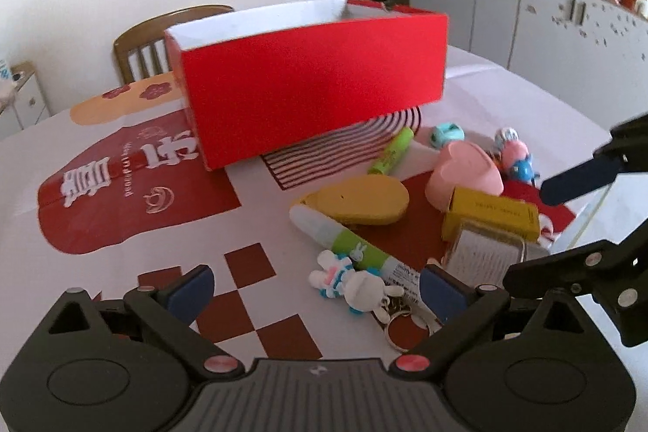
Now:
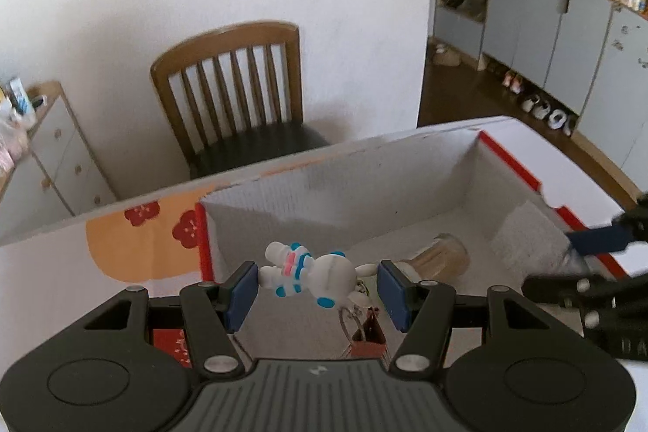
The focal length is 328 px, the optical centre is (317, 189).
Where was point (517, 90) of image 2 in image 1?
hidden
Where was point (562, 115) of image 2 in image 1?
hidden
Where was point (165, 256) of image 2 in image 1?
[135, 104]
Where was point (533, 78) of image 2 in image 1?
hidden
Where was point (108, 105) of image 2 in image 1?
[75, 83]
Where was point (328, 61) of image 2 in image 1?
hidden
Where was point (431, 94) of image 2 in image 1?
hidden
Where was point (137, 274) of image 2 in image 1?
[112, 117]
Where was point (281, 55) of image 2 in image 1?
hidden
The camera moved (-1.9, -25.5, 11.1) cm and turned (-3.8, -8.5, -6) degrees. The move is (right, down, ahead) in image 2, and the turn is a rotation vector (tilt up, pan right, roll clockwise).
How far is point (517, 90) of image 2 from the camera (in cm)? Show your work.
Match in image 1: hidden, so can't triangulate
Depth by eye ≈ 198.9 cm
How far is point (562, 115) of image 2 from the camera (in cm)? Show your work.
Match in image 1: hidden, so can't triangulate
Depth by eye ≈ 165.2 cm
